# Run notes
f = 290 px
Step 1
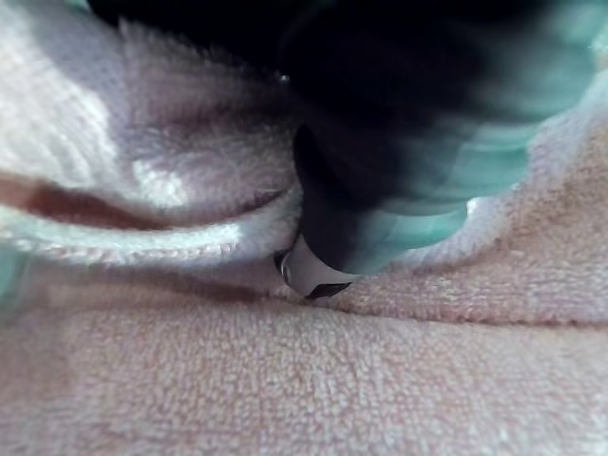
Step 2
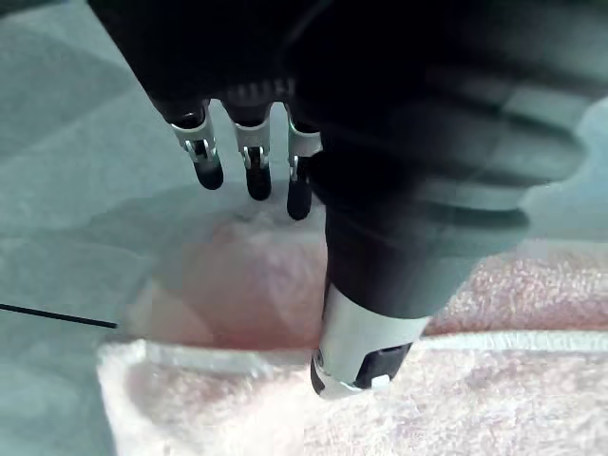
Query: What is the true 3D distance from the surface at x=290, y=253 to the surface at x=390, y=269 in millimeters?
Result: approx. 101 millimeters
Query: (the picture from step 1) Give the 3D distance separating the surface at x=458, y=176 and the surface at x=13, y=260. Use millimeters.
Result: approx. 141 millimeters
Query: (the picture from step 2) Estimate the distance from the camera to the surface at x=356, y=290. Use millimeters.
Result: approx. 70 millimeters
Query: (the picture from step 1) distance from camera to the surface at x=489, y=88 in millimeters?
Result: approx. 47 millimeters
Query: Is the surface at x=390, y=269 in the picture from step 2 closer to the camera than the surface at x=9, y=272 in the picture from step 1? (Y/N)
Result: Y
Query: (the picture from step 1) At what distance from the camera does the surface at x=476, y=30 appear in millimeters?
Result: approx. 42 millimeters
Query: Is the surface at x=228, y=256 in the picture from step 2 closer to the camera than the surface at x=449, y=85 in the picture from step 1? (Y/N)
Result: N
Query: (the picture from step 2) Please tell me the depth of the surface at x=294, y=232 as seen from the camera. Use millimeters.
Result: approx. 158 millimeters
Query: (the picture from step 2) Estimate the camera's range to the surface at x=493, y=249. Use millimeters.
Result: approx. 58 millimeters
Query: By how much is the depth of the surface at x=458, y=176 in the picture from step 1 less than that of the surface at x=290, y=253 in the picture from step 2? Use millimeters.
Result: 96 millimeters
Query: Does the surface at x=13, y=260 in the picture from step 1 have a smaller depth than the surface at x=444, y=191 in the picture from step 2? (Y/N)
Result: N
